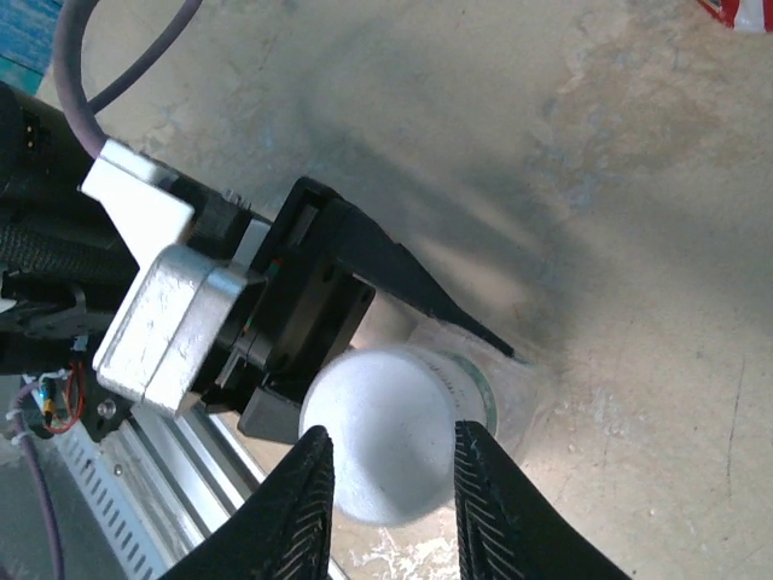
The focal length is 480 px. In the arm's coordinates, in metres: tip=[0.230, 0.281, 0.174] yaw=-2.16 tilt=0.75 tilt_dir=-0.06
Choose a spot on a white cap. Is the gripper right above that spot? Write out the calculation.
White cap: at (387, 459)
Going straight down, the gripper lands at: (402, 445)
Error right in the image ~ -0.003 m
Error up in the image ~ -0.002 m
Image right, in the arm's axes = (cos(yaw), sin(yaw)) = (cos(-2.16), sin(-2.16)) = (-0.556, -0.831)
Image up, in the arm's axes = (-sin(yaw), cos(yaw)) = (0.831, -0.556)
Move = error right * image right + error up * image up = -0.003 * (-0.556, -0.831) + (-0.002) * (0.831, -0.556) = (0.000, 0.004) m
Goal = tip + move = (0.230, 0.281) + (0.000, 0.004) = (0.230, 0.285) m
Length of the move = sqrt(0.000**2 + 0.004**2) = 0.004 m
Lined up (within 0.02 m)? 0.004 < 0.02, so yes
